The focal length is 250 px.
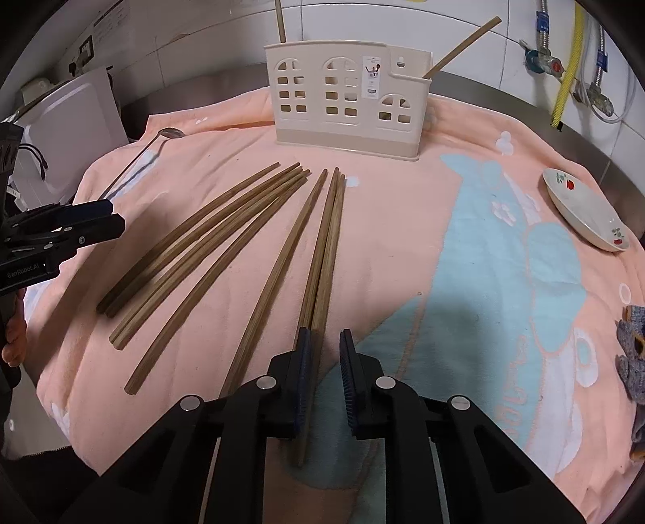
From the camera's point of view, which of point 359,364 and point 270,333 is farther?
point 270,333

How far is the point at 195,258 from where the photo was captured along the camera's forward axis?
0.563 feet

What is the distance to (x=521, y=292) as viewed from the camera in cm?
14.6

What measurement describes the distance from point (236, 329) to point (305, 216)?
0.107 meters

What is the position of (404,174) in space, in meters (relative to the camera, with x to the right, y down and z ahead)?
(0.090, -0.109, 0.245)

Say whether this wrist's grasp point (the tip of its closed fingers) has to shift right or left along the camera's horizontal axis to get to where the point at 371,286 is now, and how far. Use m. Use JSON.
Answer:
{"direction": "right", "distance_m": 0.030}

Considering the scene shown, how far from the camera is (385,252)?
174mm

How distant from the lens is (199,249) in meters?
0.175

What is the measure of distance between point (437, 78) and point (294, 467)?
18.00 inches

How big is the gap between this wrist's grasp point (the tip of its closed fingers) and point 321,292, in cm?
3.4

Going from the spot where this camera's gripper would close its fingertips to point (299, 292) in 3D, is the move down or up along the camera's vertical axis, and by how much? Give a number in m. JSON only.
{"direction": "up", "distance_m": 0.025}

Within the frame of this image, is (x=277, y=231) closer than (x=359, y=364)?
No

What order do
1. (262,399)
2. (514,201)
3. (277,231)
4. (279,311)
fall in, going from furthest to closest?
(514,201)
(277,231)
(279,311)
(262,399)

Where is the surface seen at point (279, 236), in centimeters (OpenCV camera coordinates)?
(-3.2, -2.9, 18.6)

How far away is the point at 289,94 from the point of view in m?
0.240

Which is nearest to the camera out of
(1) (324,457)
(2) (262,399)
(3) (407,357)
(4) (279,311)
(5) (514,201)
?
(2) (262,399)

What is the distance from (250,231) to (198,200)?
0.296 feet

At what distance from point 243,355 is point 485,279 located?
6.79 inches

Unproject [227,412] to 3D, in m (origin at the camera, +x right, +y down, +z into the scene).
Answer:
(-0.028, 0.042, 0.062)

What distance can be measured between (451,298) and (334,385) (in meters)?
0.094

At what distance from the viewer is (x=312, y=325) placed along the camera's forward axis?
0.138m

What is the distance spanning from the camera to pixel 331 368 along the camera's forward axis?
12.4cm

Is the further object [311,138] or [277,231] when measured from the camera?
[311,138]

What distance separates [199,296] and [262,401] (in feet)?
0.356

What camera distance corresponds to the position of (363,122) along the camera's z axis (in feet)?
0.803

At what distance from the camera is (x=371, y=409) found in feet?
0.226

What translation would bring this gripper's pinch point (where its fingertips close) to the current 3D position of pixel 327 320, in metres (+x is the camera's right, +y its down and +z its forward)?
(0.002, -0.010, 0.013)
